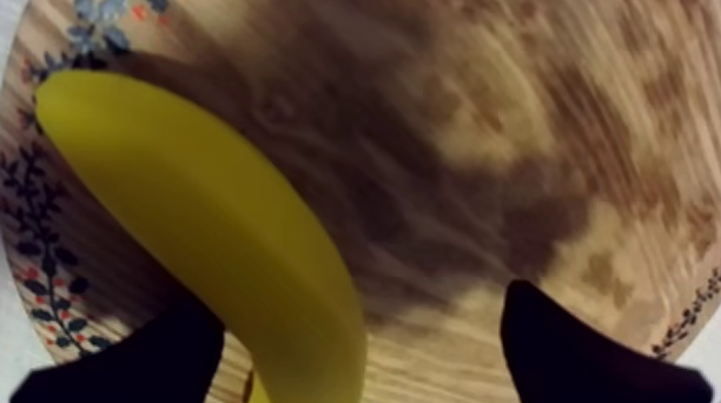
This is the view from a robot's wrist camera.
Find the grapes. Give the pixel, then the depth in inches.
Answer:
No grapes visible
Depth check: is the spot at <157, 121> in front of the spot at <338, 281> from the camera's point of view?
Answer:
Yes
farther from camera: the spot at <623, 134> or the banana at pixel <205, 235>?
Answer:
The spot at <623, 134>
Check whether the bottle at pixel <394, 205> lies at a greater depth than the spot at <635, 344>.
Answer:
Not in view
What is the distance between the camera and the spot at <249, 205> in inches?
Answer:
3 in
